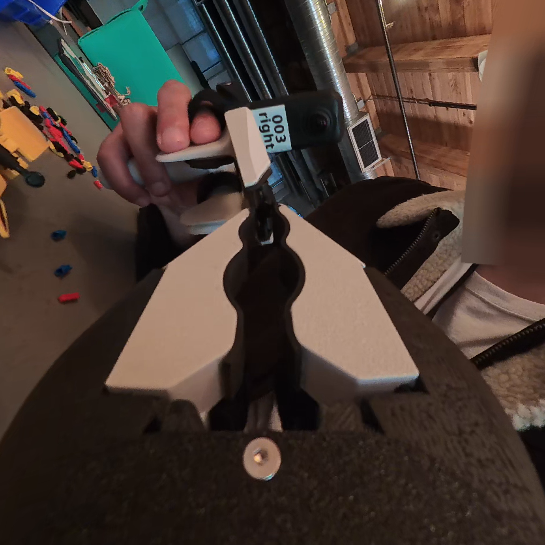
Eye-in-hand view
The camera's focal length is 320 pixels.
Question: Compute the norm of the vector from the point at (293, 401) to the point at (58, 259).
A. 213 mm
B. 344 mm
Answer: A. 213 mm

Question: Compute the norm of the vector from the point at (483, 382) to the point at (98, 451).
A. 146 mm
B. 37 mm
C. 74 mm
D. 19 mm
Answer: C. 74 mm

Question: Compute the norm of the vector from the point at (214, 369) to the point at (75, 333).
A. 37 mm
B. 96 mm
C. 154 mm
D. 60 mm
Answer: C. 154 mm

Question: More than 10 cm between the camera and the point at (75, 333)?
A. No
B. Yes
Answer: B. Yes

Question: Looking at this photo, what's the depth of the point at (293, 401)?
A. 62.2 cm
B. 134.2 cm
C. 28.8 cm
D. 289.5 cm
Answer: C. 28.8 cm

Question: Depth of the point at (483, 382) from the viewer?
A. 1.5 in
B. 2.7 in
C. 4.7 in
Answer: B. 2.7 in

